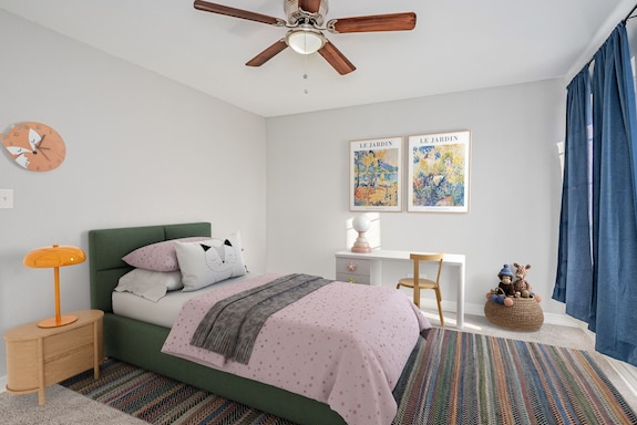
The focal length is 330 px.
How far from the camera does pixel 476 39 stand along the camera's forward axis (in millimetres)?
2739

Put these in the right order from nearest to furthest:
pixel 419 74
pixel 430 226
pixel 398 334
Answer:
pixel 398 334, pixel 419 74, pixel 430 226

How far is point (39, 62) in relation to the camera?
247 centimetres

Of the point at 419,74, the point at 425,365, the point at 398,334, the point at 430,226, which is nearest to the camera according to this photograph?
the point at 398,334

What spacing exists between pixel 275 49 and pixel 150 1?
2.83 feet

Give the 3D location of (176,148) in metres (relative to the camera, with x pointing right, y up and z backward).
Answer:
(-1.54, 0.69, -3.60)

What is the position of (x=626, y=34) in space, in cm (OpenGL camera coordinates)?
(203, 117, -228)

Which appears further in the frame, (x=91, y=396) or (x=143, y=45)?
(x=143, y=45)

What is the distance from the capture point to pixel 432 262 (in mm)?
4078

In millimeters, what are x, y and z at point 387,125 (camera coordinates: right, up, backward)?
(885, 1122, -4366)

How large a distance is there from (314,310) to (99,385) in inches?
65.7

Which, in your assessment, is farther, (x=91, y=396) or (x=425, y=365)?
(x=425, y=365)

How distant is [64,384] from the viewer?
2362 millimetres

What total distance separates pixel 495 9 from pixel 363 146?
2.27 meters

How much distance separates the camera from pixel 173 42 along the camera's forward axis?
2740 millimetres

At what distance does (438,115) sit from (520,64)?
984mm

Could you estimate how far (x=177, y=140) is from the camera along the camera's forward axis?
362 cm

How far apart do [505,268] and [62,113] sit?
435 cm

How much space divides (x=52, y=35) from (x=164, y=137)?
1171 mm

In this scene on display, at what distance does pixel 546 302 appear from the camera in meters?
3.69

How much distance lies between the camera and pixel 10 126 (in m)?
2.31

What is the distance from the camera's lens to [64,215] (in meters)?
2.62

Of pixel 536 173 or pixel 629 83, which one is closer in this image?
pixel 629 83
